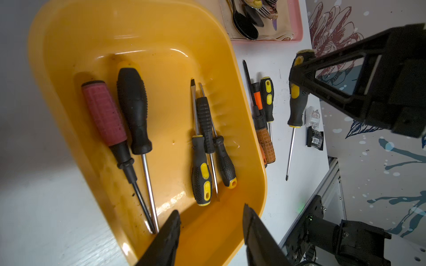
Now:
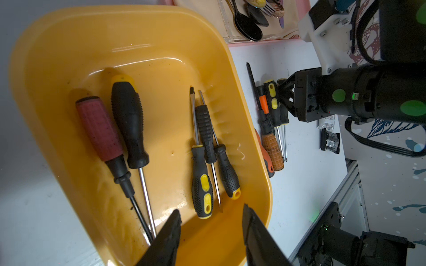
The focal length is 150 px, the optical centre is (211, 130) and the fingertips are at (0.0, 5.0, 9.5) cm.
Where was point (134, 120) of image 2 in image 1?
[139, 106]
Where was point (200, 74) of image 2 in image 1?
[201, 67]
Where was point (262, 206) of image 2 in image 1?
[257, 196]
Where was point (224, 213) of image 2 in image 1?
[221, 202]
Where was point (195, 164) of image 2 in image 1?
[195, 153]
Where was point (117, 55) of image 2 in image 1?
[121, 42]
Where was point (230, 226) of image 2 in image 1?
[226, 214]
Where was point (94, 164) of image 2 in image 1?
[98, 148]
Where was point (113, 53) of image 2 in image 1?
[117, 40]
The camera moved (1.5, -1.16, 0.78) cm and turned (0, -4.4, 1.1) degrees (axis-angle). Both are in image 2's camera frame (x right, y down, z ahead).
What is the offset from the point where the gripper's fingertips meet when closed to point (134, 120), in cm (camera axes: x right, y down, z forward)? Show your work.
In image 1: (139, 106)
Lens distortion: small
Without the rotation = (139, 106) rotated by (0, 4.4, -1.1) degrees = (152, 108)
Parallax in x = 152 - 134 = 18 px
Pixels from centre = 152 - 211 = -59 px
Depth = (focal length × move right - pixels from centre × move ahead) / parallax = (150 × 1.5 - (-59) × 0.78) / 18 = (225 - (-46.02)) / 18 = 271.02 / 18 = 15.1 cm
Right of the camera = (x - centre x) × depth / focal length = (134 - 211) × 15.1 / 150 = -7.8 cm
Down from the camera = (y - centre y) × depth / focal length = (120 - 130) × 15.1 / 150 = -1.0 cm
From the fingertips = (right, down, depth) - fingertips = (-7.8, -1.0, 15.1) - (0.0, 5.0, 9.5) = (-7.8, -6.0, 5.6) cm
If I closed now, would that point be between the fingertips? no
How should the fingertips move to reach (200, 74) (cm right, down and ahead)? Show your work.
In image 1: (201, 67)
Lens distortion: small
Without the rotation = (201, 67) rotated by (0, 4.4, -1.1) degrees = (211, 67)
Parallax in x = 211 - 200 = 11 px
Pixels from centre = 211 - 211 = 0 px
Depth = (focal length × move right - pixels from centre × move ahead) / parallax = (150 × 1.5 - 0 × 0.78) / 11 = (225 - 0) / 11 = 225 / 11 = 20.5 cm
Right of the camera ≈ -1.5 cm
Down from the camera ≈ -7.2 cm
From the fingertips = (right, down, depth) - fingertips = (-1.5, -7.2, 20.5) - (0.0, 5.0, 9.5) = (-1.5, -12.2, 11.0) cm
If I closed now, would that point be between the fingertips? no
